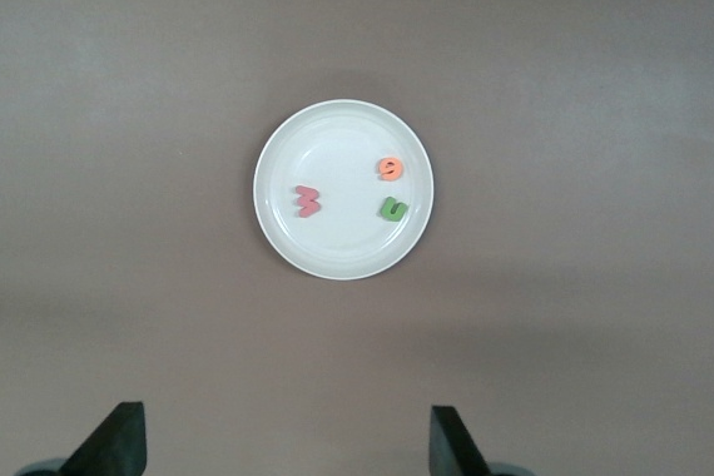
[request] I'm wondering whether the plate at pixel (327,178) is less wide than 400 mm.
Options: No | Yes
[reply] Yes
